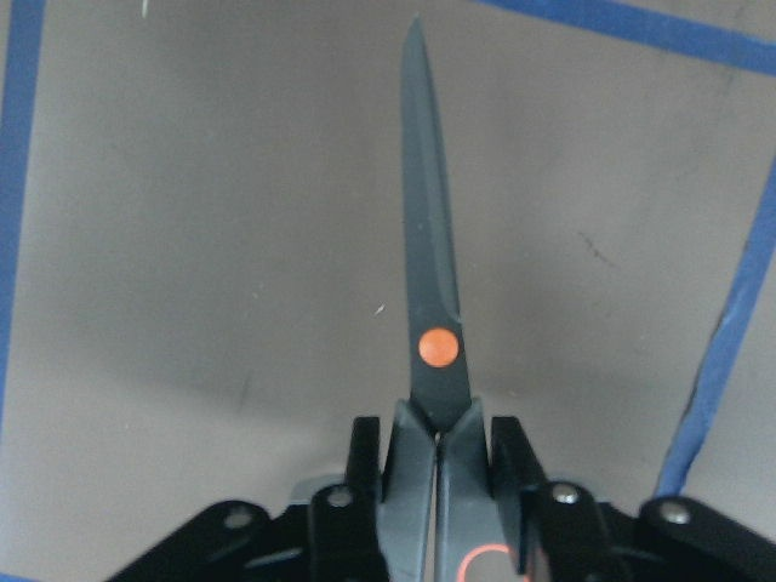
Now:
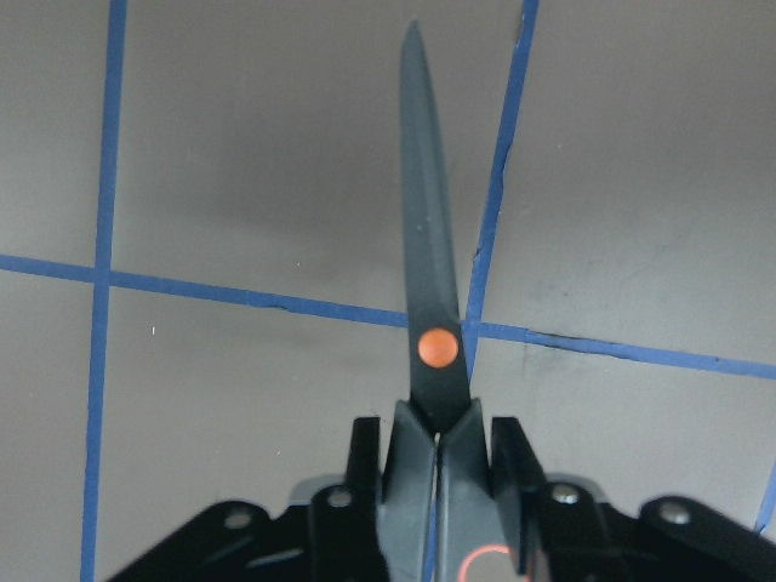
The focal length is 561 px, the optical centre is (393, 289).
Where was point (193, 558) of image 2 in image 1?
on the gripper
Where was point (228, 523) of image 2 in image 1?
on the gripper
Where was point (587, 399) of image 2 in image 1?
out of view
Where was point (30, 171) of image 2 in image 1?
out of view
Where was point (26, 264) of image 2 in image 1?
out of view
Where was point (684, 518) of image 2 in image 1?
on the gripper
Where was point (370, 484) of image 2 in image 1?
on the gripper
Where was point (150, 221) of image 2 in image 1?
out of view
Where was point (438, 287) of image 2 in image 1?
moved
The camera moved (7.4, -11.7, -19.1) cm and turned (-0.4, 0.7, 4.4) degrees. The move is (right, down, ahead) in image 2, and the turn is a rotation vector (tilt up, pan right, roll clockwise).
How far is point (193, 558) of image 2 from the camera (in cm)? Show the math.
Match in image 1: it moves with the camera, so can't triangulate
Estimated depth ≈ 9.6 cm
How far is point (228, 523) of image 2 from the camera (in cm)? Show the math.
Match in image 1: it moves with the camera, so can't triangulate
Estimated depth ≈ 10.4 cm
